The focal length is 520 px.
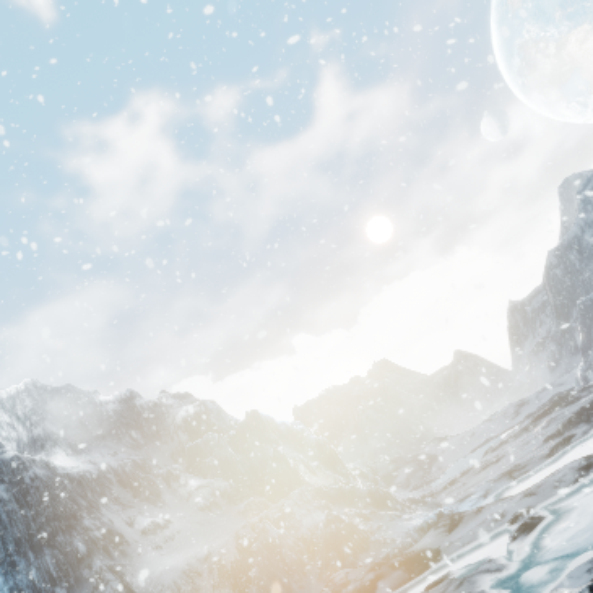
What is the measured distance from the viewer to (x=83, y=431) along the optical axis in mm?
48866

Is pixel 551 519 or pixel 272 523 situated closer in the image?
pixel 551 519

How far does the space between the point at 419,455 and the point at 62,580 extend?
55.5m

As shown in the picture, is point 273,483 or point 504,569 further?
point 273,483

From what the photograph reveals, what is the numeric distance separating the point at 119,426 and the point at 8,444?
8995 mm

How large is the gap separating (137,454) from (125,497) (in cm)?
865

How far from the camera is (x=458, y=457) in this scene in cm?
6731

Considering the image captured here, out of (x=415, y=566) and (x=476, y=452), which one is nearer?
(x=415, y=566)

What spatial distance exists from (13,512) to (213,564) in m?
15.0

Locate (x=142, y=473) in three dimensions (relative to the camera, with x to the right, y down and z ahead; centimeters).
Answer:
(-1232, 1452, 4123)

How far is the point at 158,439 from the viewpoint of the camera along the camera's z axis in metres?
49.2

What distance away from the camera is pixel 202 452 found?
4393cm

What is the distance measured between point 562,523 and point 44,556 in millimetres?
30182

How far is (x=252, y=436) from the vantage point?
4483cm

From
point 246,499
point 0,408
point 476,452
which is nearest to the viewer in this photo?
point 246,499

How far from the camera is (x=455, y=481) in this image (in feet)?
109

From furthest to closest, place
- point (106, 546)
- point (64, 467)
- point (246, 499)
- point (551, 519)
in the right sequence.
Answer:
point (64, 467) → point (246, 499) → point (106, 546) → point (551, 519)

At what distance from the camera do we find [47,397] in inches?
1984

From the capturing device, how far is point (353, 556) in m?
21.5

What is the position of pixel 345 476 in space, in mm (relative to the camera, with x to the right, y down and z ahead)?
(4286, 15972, 43238)

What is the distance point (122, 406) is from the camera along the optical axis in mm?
52589

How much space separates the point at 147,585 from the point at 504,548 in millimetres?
21627

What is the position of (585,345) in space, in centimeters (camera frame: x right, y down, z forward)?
(2849, 499, 4860)
